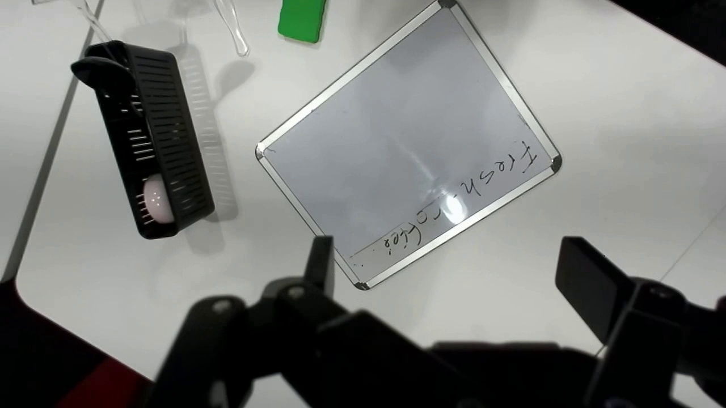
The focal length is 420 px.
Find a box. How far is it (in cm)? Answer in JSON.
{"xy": [176, 136], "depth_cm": 60.6}
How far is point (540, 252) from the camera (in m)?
0.61
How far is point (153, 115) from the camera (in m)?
0.56
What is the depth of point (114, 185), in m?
0.69
